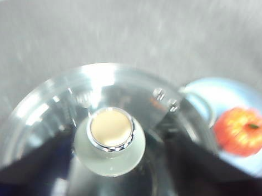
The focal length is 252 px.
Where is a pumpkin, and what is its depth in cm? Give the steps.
Pixel: (241, 132)
Edge pixels: (224, 150), (258, 113)
Apparent size = sqrt((258 - 224)^2 + (150 - 113)^2) = 50 px
Physical size ≈ 8.6 cm
Depth = focal length * physical size / apparent size = 252 * 8.6 / 50 = 43.3 cm
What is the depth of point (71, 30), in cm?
61.7
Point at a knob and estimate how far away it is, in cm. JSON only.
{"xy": [110, 138], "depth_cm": 22.8}
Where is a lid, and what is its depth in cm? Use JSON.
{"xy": [48, 108], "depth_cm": 33.0}
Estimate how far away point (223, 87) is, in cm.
52.0
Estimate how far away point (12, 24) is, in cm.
62.0
